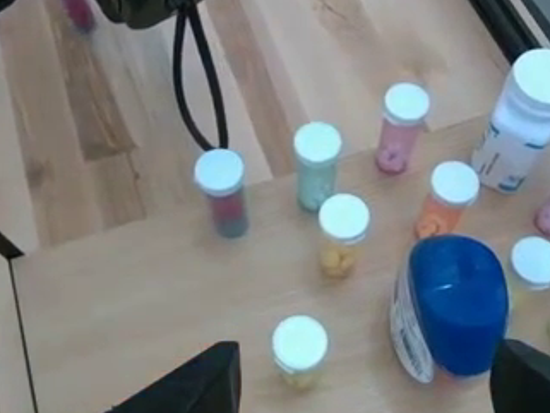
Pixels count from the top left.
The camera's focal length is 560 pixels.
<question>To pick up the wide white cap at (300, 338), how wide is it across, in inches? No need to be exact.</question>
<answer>I'd put it at 1 in.</answer>
